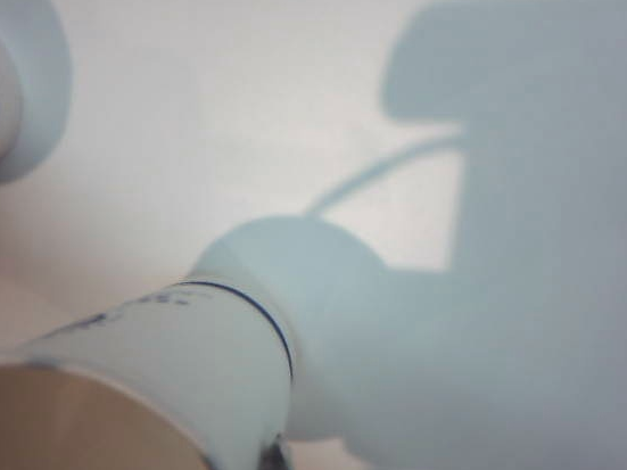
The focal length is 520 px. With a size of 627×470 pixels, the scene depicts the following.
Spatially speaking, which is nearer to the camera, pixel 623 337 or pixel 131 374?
pixel 131 374

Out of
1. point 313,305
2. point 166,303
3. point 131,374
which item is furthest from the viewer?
point 313,305

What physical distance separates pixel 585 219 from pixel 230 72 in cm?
10.7

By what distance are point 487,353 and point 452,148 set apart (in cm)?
6.0

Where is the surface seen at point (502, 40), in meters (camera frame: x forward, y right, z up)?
(0.133, 0.048, 0.049)

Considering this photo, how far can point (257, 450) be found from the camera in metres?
0.089

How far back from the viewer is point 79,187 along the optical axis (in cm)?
17.5

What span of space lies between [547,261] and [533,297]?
11mm

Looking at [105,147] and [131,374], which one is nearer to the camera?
[131,374]

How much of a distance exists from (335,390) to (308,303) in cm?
3.0

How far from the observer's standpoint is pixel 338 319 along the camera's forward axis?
161mm

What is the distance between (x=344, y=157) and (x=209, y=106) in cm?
4.4

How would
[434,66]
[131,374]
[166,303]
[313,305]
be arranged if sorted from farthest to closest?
[313,305]
[434,66]
[166,303]
[131,374]

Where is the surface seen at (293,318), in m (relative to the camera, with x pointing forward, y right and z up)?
(0.165, -0.007, -0.027)

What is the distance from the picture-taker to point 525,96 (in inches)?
5.30

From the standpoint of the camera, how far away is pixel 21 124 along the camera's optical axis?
6.92 inches

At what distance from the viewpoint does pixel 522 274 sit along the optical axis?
14.4cm

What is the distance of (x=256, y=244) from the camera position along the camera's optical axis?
0.163 metres

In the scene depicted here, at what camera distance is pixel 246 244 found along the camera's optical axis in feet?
0.538

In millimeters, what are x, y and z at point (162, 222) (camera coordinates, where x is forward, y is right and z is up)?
(170, -50, 4)

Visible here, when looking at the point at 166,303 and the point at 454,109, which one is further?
the point at 454,109

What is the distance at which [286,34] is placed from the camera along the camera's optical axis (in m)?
0.147

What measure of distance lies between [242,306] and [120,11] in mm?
97
